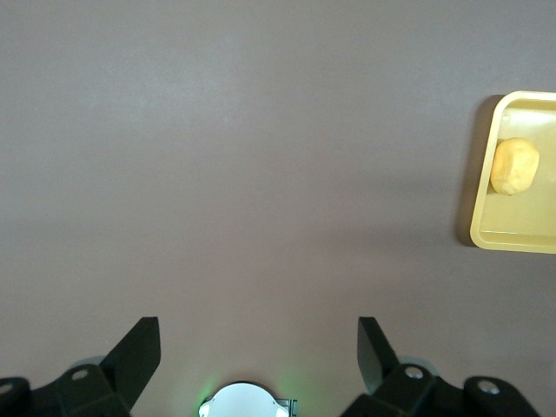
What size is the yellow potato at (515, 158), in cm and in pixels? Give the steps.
Real span ≈ 9.1 cm
Opposite edges: (508, 194), (520, 138)
Span in the image = √((520 − 508)² + (194 − 138)²) = 57 px
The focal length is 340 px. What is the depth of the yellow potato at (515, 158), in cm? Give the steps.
Distance from the camera = focal length × real span / span in the image = 340 × 9.1 / 57 = 54.3 cm
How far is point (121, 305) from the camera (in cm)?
67.0
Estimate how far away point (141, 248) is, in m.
0.640
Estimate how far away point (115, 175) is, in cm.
61.0
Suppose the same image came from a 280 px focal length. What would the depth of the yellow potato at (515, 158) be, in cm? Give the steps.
Distance from the camera = focal length × real span / span in the image = 280 × 9.1 / 57 = 44.7 cm
